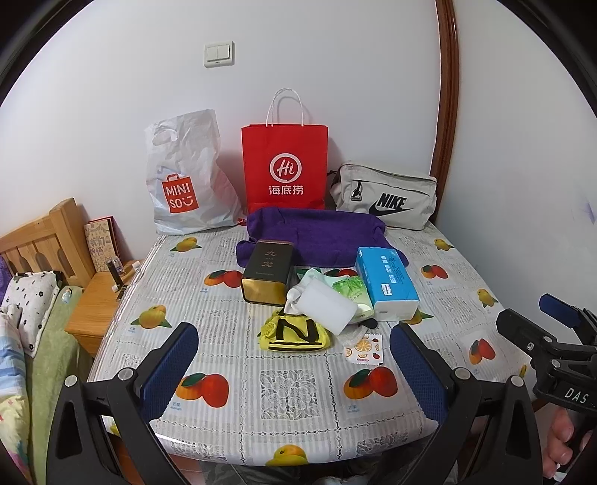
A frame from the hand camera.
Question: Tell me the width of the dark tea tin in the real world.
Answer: The dark tea tin measures 8.3 cm across.

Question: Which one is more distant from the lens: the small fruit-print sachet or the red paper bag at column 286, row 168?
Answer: In terms of distance to the camera, between the small fruit-print sachet and the red paper bag at column 286, row 168 the larger belongs to the red paper bag.

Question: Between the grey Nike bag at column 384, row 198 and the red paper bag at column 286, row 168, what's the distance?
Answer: The 3D distance between the grey Nike bag at column 384, row 198 and the red paper bag at column 286, row 168 comes to 30.0 cm.

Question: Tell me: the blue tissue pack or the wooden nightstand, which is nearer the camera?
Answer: Looking at the blue tissue pack and the wooden nightstand, the camera sits closer to the blue tissue pack.

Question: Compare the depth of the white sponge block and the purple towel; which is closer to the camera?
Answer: Looking at the white sponge block and the purple towel, the camera sits closer to the white sponge block.

